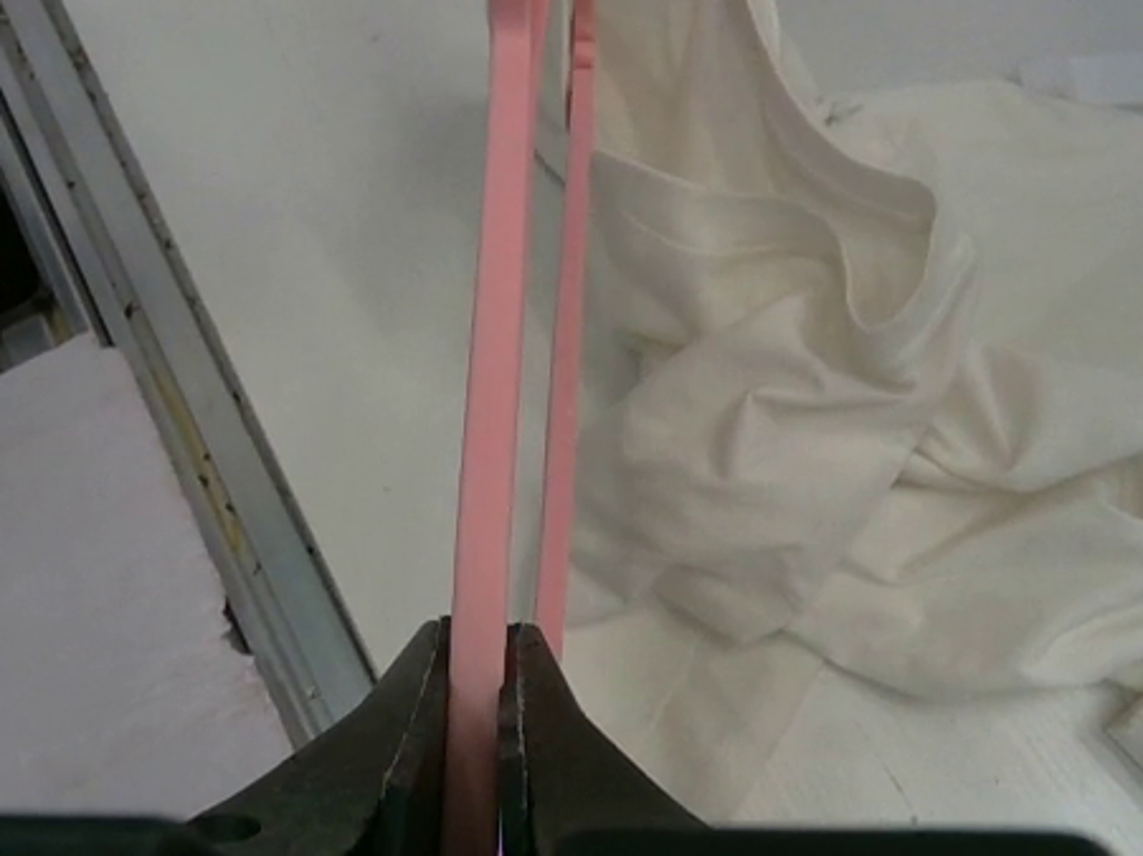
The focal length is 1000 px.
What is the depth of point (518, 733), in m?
0.101
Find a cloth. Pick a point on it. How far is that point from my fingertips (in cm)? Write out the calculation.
Where the fingertips would meet: pixel (483, 642), depth ≈ 14.9 cm
Cloth: pixel (971, 421), depth ≈ 36.5 cm
Ahead = object depth − fingertip depth = 36.5 − 14.9 = 21.6 cm
Right of the fingertips ≈ 17.1 cm
Down from the fingertips ≈ -5.7 cm
Total distance = √(ahead² + right² + down²) = √(21.6² + 17.1² + (-5.7)²) = 28.1 cm
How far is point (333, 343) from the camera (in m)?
0.447
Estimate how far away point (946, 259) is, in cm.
30.3
